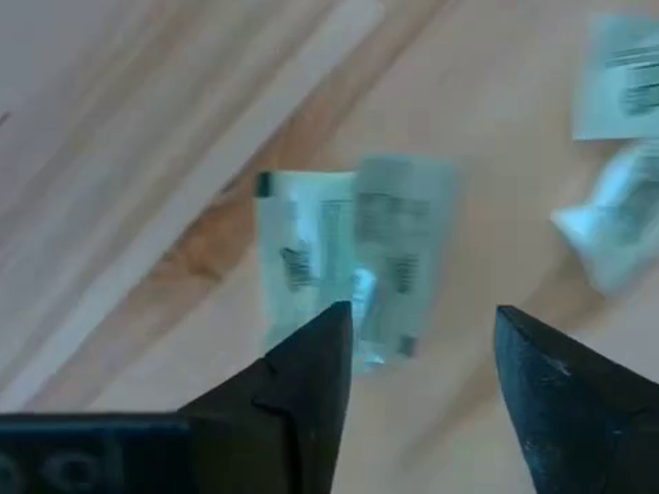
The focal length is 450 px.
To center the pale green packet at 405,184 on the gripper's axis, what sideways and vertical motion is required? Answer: left 0.2 inches; up 1.1 inches
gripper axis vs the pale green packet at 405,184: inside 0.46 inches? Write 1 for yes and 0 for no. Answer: 0
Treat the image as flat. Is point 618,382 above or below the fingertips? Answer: below
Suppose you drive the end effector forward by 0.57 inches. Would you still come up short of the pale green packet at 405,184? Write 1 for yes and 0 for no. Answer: 1
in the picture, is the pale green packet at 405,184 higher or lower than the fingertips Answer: higher
